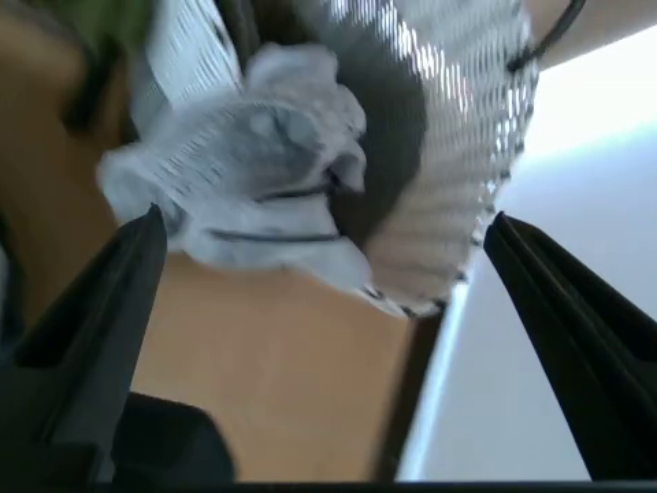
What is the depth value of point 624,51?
around 79.2 cm
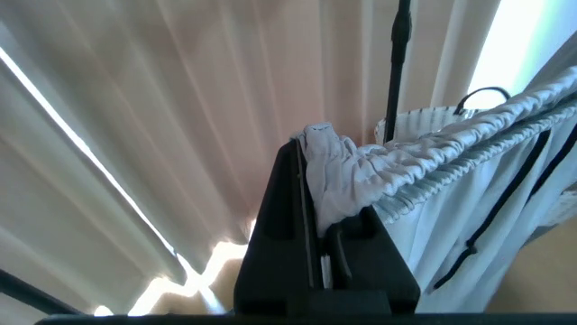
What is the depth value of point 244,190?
around 102.6 cm
